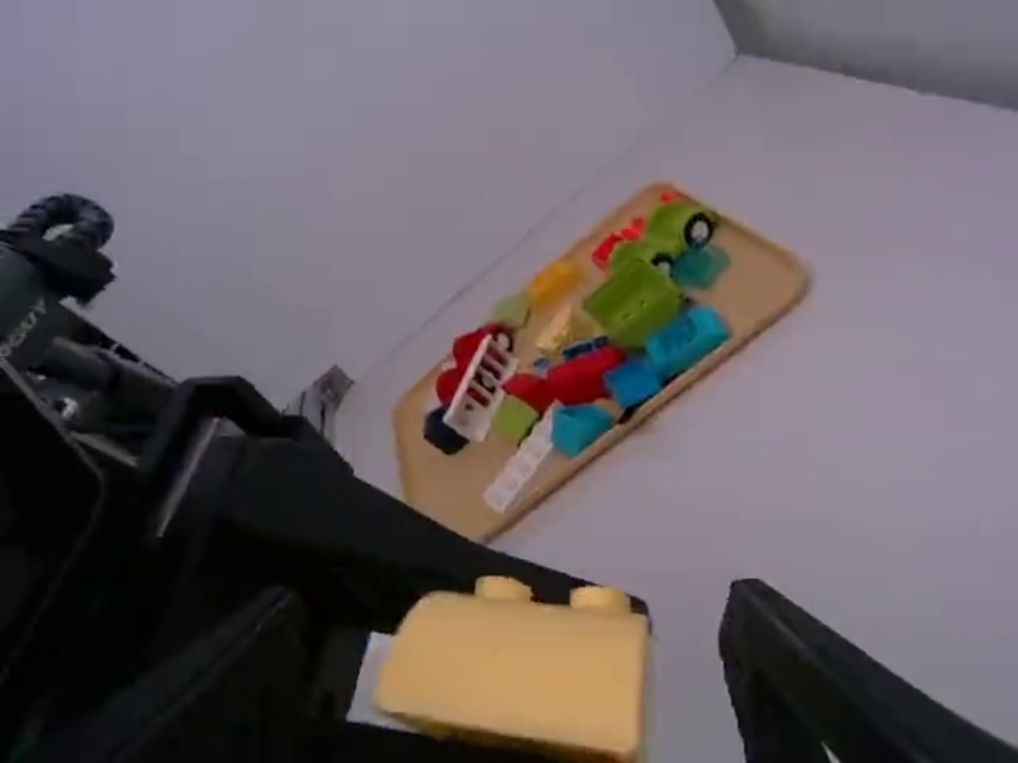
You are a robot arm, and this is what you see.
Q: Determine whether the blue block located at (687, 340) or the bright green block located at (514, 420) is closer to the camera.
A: blue block
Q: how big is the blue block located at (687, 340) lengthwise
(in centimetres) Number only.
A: 5.9
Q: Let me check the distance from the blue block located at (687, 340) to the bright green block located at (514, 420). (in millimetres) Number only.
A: 157
